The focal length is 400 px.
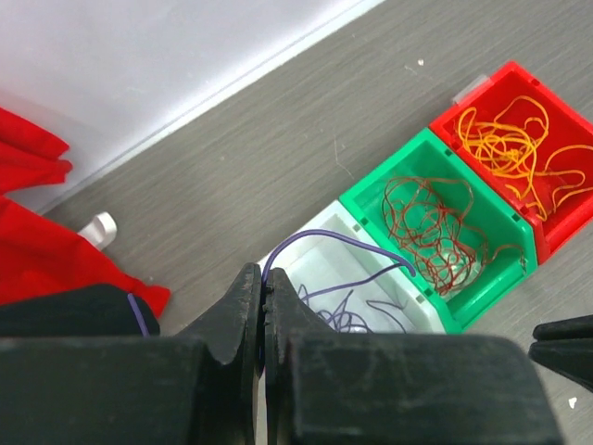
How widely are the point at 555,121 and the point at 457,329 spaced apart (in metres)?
0.24

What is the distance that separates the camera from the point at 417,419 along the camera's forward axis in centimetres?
3.0

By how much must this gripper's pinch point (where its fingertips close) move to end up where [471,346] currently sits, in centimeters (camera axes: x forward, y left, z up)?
(-11.4, -2.8, 0.8)

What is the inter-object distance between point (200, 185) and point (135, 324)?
0.25m

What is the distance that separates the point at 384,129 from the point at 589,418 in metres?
0.37

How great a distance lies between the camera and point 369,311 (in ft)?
1.48

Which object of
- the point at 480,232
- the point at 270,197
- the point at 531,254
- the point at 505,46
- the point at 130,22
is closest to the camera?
the point at 130,22

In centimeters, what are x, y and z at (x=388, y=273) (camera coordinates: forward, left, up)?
(38.8, -8.7, -4.8)

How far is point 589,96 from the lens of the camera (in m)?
0.50

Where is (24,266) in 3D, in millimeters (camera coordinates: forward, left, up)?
(408, 293, -47)

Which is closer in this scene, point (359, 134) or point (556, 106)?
point (556, 106)

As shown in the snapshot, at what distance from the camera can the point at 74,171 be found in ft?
1.61

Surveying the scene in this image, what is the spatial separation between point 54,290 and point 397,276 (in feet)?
1.22

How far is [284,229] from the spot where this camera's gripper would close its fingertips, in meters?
0.33

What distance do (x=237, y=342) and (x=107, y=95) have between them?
441mm

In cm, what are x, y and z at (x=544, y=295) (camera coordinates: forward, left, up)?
(45.1, -26.8, -7.9)

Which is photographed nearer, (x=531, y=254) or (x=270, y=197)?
(x=531, y=254)

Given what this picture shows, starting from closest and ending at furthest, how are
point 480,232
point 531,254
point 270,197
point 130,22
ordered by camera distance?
point 130,22, point 531,254, point 480,232, point 270,197

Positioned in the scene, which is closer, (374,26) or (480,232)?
(480,232)

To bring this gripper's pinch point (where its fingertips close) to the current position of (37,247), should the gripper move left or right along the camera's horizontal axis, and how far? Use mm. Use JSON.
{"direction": "left", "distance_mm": 248}

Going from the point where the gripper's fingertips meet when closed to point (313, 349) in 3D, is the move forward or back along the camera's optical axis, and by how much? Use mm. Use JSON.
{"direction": "back", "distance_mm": 115}

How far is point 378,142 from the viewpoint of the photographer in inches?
19.82

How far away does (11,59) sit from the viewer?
13.09 inches

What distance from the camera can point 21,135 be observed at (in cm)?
35.5

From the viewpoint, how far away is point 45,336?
198 mm

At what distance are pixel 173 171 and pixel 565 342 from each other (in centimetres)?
43.3

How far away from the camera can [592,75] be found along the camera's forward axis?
0.51 m
